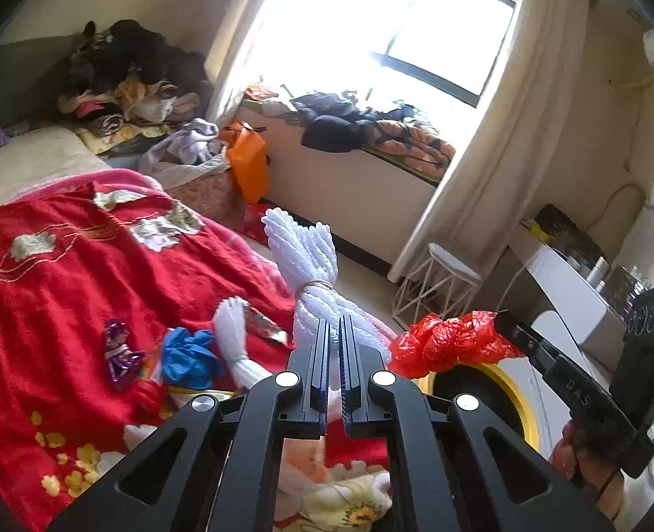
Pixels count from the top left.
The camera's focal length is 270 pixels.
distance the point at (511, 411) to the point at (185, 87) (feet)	6.9
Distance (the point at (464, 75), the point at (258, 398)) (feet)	8.0
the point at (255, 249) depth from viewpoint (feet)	4.6
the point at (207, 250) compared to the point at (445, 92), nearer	point at (207, 250)
